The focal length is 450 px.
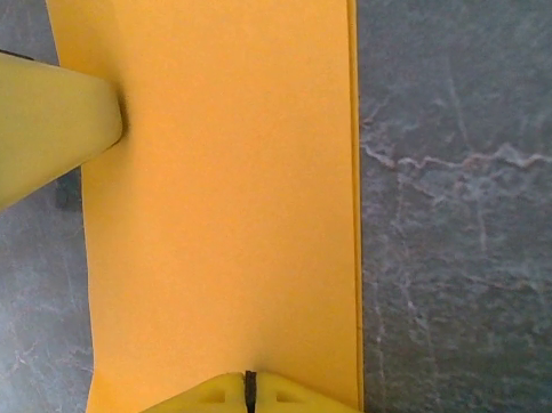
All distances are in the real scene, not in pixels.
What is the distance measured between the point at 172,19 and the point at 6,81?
0.119 feet

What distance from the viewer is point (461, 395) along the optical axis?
0.064 m

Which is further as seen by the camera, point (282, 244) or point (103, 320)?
point (103, 320)

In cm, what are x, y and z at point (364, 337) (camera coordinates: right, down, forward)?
(1.5, 2.2, 7.4)

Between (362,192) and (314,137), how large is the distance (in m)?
0.012

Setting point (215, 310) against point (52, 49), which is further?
point (52, 49)

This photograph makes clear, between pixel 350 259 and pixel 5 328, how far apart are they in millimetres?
210

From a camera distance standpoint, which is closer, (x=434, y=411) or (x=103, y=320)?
(x=434, y=411)

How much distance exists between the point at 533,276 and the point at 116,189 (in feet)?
0.325

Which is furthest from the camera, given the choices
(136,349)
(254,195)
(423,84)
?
(136,349)

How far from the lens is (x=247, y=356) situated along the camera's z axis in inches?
3.64

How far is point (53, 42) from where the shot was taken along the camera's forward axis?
0.439 ft

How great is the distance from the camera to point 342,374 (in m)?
0.077

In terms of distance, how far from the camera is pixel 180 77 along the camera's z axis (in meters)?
0.095

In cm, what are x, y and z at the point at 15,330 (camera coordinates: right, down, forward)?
(-12.4, 5.9, 20.3)

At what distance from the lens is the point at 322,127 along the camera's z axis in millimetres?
73

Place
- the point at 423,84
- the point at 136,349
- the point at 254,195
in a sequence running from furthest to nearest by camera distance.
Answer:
the point at 136,349 → the point at 254,195 → the point at 423,84

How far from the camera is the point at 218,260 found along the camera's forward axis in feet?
0.311

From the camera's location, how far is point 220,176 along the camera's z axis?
9.1cm

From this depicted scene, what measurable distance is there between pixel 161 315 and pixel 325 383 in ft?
0.167

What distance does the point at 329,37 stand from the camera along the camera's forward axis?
7.1 cm

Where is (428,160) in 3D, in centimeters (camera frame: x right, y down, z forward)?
(2.1, -0.6, 6.3)
